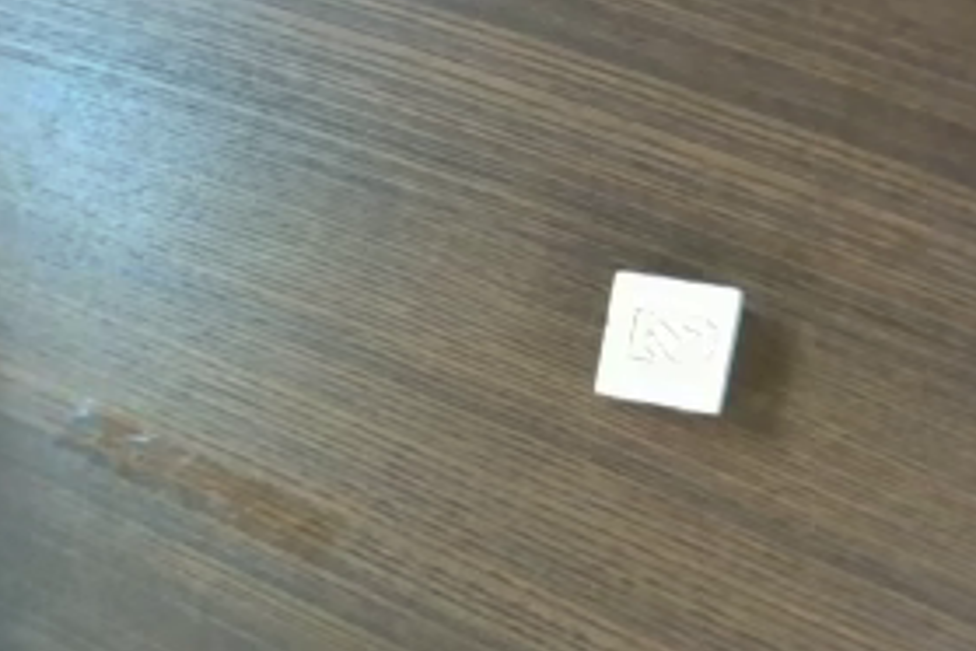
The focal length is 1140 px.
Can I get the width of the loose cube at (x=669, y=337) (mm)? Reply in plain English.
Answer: The estimated width of the loose cube at (x=669, y=337) is 31 mm.
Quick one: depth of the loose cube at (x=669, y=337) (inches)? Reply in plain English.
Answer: The loose cube at (x=669, y=337) sits 10.8 in from the camera.
